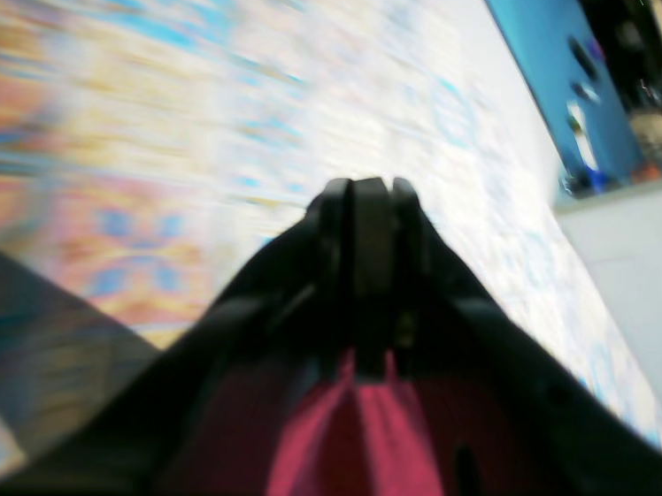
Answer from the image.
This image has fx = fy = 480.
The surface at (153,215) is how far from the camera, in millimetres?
approx. 281 millimetres
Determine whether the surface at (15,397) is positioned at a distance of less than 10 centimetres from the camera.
no
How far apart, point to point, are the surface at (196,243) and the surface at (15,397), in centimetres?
approx. 11.7 centimetres
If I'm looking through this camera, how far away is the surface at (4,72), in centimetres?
approx. 24.3 centimetres
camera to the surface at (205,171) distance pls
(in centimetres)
approx. 31.0 centimetres
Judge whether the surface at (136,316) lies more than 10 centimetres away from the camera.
yes
